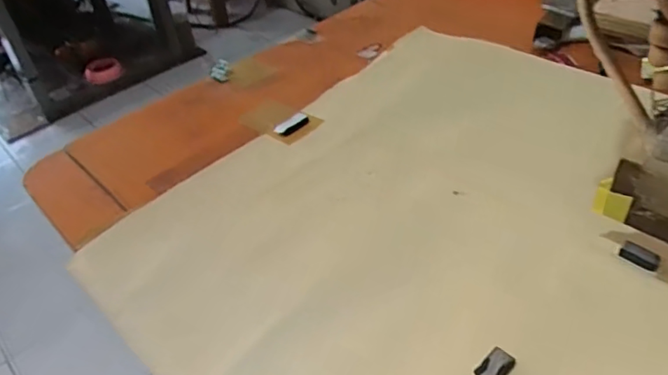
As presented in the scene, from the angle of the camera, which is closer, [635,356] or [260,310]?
[635,356]

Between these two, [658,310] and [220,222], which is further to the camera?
[220,222]

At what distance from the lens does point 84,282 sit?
421 millimetres

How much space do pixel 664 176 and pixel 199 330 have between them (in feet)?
1.008

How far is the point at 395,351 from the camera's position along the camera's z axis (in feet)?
1.090

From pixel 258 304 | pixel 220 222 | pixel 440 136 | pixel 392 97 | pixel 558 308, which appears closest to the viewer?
pixel 558 308

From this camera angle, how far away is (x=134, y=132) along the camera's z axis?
54.8cm

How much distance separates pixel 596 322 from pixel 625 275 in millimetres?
48

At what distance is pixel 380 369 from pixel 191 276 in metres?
0.172

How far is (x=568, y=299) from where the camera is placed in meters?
0.351

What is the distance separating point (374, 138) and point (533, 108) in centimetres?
15.1

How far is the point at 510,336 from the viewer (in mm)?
333

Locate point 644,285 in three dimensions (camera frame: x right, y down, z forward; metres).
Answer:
(0.199, 0.063, 0.351)

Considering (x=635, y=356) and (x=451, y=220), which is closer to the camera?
(x=635, y=356)

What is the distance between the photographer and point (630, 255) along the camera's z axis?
368 mm

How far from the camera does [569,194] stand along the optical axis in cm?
42.0

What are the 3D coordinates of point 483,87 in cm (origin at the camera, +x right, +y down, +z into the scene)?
(14.9, -10.0, 54.8)

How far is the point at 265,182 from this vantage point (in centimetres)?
47.7

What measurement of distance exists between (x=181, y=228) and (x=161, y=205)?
0.039 metres

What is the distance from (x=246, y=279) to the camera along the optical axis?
0.408 meters

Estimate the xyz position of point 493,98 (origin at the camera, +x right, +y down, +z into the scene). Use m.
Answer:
(0.155, -0.086, 0.531)

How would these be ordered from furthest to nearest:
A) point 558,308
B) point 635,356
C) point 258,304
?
point 258,304 → point 558,308 → point 635,356

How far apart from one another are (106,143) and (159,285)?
0.641ft
